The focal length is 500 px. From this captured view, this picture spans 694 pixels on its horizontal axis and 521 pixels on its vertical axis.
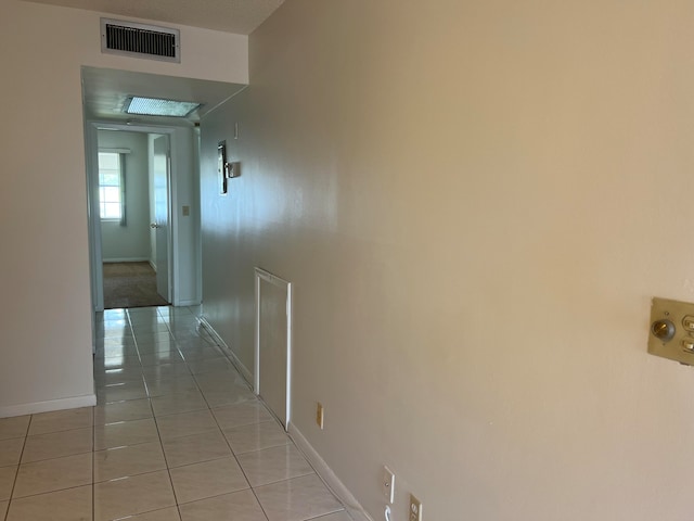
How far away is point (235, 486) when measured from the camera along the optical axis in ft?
7.77

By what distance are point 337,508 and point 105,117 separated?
15.0 feet

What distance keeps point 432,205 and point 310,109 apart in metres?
1.14

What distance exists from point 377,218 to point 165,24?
2.32 m

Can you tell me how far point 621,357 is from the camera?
3.24ft

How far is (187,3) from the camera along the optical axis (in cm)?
288

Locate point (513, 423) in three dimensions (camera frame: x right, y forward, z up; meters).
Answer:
(0.42, 1.27, -0.41)

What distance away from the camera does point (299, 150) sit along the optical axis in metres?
2.58

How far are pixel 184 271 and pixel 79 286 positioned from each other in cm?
299

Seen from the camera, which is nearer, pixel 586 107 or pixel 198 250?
pixel 586 107

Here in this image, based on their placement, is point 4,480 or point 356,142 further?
point 4,480

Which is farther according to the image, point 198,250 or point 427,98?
point 198,250

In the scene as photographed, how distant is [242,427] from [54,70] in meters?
2.40

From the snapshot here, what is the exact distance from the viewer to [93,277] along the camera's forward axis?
4910 mm

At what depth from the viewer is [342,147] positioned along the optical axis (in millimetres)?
2121

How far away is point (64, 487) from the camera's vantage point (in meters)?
2.34

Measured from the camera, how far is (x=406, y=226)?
5.54ft

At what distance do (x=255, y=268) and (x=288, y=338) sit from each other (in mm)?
729

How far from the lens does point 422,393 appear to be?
1637 mm

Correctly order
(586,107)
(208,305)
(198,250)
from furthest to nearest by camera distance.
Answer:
(198,250) → (208,305) → (586,107)

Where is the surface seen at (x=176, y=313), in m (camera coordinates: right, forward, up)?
(-1.99, 5.84, -0.61)

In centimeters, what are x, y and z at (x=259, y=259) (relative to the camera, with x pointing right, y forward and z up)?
(-57, 328, 0)

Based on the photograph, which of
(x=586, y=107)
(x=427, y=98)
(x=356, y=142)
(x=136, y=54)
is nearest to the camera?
(x=586, y=107)
